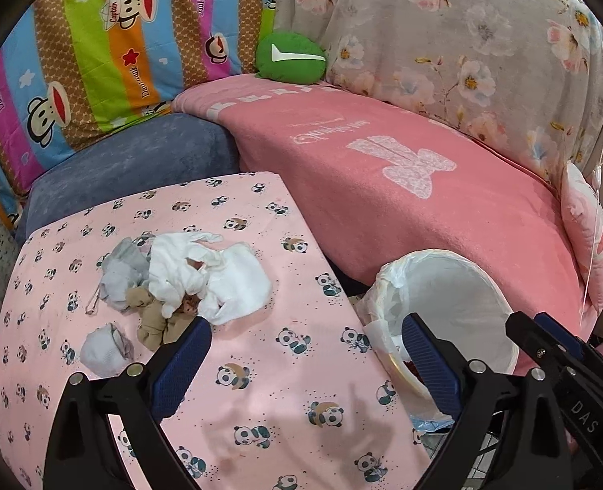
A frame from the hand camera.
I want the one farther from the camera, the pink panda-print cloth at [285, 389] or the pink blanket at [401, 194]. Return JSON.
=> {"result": "pink blanket"}
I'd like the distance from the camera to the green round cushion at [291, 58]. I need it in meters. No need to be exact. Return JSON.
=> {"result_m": 0.92}
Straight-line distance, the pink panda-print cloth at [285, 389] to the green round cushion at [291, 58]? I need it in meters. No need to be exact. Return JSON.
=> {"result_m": 1.25}
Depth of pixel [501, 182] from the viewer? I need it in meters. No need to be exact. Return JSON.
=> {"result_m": 0.51}
